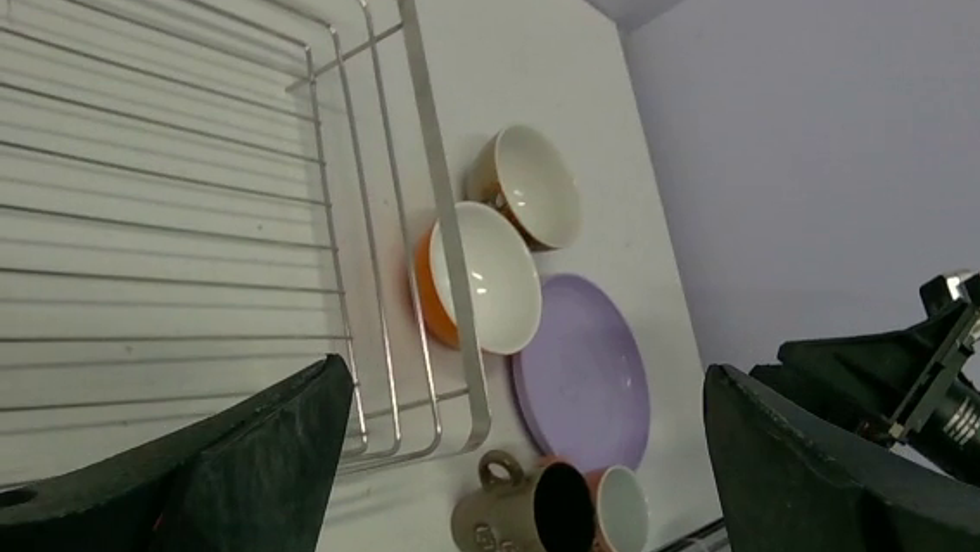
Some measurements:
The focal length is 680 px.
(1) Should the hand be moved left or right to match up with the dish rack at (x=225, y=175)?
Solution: Left, that's it.
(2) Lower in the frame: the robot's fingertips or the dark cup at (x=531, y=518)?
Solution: The dark cup at (x=531, y=518) is lower in the frame.
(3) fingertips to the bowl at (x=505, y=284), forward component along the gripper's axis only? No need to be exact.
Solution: Roughly 0.27 meters ahead of the tips.
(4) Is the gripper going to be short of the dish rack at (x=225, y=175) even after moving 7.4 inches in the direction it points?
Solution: yes
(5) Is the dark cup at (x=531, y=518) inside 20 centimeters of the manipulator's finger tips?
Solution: no
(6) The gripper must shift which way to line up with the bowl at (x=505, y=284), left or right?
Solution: left
